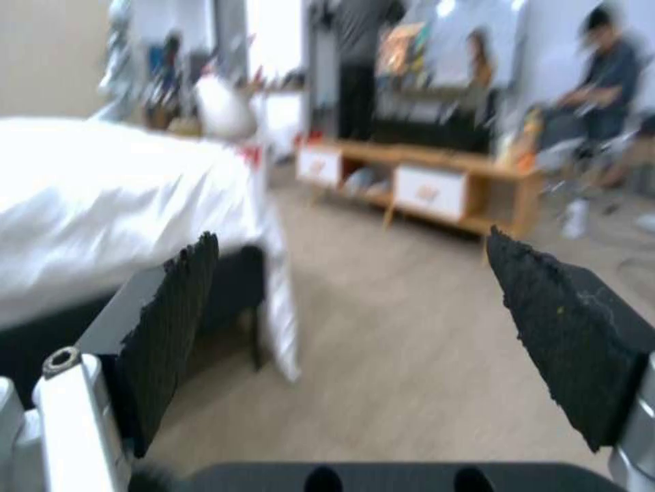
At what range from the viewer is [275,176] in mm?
3579

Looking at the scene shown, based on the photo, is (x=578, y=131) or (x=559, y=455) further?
(x=578, y=131)

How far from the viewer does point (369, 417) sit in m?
0.913

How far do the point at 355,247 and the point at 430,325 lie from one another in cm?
73.0

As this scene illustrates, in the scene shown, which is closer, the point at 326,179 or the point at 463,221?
the point at 463,221

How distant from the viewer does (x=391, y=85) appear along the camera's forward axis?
3306 millimetres

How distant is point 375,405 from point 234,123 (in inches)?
101.83

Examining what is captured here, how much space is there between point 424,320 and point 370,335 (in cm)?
24.0

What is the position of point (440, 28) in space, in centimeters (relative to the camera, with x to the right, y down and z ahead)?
(139.4, -203.3, 422.8)

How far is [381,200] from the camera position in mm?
2135

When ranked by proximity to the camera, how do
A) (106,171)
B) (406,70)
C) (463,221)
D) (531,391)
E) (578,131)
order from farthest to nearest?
(406,70) > (578,131) > (463,221) > (531,391) > (106,171)

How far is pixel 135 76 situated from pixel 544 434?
3.461 meters

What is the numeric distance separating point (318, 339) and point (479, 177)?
1166mm

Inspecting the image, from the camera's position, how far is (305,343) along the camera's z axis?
119.0 centimetres

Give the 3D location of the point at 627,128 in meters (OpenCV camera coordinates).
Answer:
(2.097, -0.587, 2.348)

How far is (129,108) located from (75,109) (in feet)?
2.540

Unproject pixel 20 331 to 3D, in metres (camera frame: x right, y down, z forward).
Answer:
(-0.595, 0.132, 0.621)

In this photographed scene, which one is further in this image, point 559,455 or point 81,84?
point 81,84

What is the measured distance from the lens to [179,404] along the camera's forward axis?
0.957m

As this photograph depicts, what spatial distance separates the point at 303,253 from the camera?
6.084 ft

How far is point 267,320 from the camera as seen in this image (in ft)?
3.358

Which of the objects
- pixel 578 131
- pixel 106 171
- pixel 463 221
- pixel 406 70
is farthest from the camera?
pixel 406 70

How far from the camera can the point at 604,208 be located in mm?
2567
